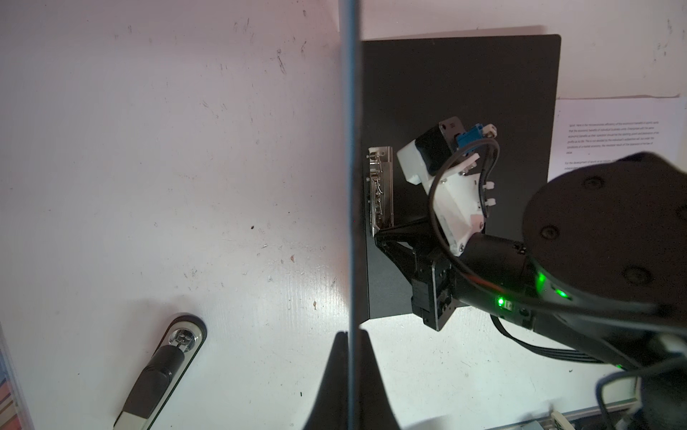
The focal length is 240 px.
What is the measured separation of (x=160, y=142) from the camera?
9.59 inches

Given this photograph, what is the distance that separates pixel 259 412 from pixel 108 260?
0.817ft

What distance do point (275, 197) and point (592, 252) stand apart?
25.0 cm

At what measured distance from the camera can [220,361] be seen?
0.294 meters

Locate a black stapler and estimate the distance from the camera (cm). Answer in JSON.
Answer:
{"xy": [159, 368], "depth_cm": 22.5}

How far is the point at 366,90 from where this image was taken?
0.265 m

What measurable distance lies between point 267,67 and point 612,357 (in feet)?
1.105

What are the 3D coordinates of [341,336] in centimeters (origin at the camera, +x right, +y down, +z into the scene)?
(-0.1, 4.4, 9.0)

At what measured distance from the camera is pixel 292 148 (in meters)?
0.264

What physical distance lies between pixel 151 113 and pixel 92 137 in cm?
6.0

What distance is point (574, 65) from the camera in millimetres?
300

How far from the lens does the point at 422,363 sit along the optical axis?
34.1cm

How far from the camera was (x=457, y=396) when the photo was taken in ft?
1.185

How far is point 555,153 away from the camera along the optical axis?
0.316 m

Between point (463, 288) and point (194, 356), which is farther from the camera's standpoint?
point (194, 356)

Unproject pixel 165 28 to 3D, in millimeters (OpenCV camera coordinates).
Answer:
(-172, -163, 228)

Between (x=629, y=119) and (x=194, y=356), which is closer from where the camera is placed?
(x=194, y=356)

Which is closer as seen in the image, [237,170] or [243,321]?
[237,170]
